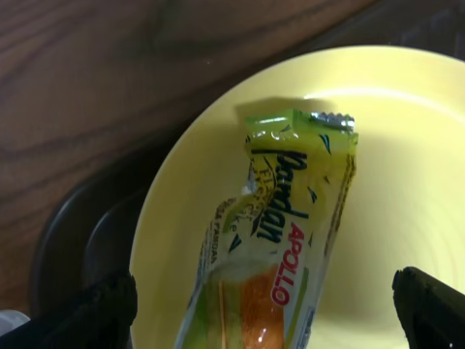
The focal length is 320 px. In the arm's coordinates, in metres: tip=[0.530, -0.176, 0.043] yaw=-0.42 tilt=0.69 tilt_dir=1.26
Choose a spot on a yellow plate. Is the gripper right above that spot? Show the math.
Yellow plate: pixel (457, 208)
Going straight down, the gripper lands at: (267, 277)
Gap right in the image ~ 0.080 m
Gap up in the image ~ 0.028 m
Image right, in the arm's axes = (cos(yaw), sin(yaw)) = (cos(-0.42), sin(-0.42)) = (0.913, -0.408)
Image up, in the arm's axes = (-sin(yaw), cos(yaw)) = (0.408, 0.913)
Move = gap right * image right + gap up * image up = 0.080 * (0.913, -0.408) + 0.028 * (0.408, 0.913) = (0.084, -0.007) m
Goal = tip + move = (0.530, -0.176) + (0.084, -0.007) = (0.614, -0.183) m
Distance to move = sqrt(0.084**2 + (-0.007)**2) = 0.084 m
Lined up (within 0.02 m)? 0.084 >= 0.02, so no
